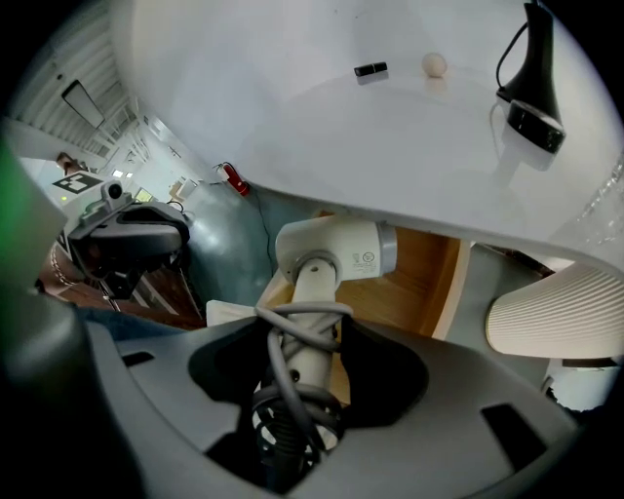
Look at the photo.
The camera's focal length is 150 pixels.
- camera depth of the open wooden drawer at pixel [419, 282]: 22.0 cm
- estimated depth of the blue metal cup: blue metal cup not visible
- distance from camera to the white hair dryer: 12.2 cm
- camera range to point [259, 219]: 146.9 cm
